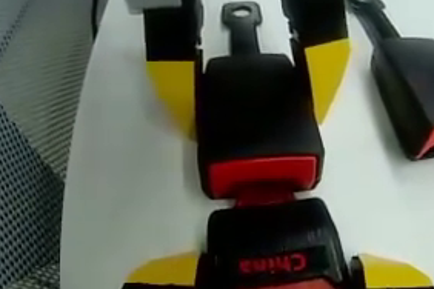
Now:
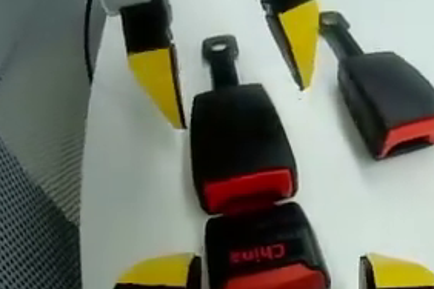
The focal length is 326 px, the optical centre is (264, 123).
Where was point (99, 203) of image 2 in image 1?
[87, 177]
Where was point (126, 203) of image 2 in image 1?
[119, 180]
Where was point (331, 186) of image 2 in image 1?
[359, 182]
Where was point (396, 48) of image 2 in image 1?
out of view
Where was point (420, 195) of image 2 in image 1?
out of view
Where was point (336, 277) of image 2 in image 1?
out of view
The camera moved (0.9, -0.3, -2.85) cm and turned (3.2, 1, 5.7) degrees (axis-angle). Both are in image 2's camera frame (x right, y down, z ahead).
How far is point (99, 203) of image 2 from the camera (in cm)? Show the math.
Same point in image 1: (87, 177)
Lens distortion: too large to triangulate
Depth ≈ 17.7 cm
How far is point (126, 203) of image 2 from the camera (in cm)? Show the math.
Same point in image 1: (119, 180)
Lens distortion: too large to triangulate
Depth ≈ 17.7 cm
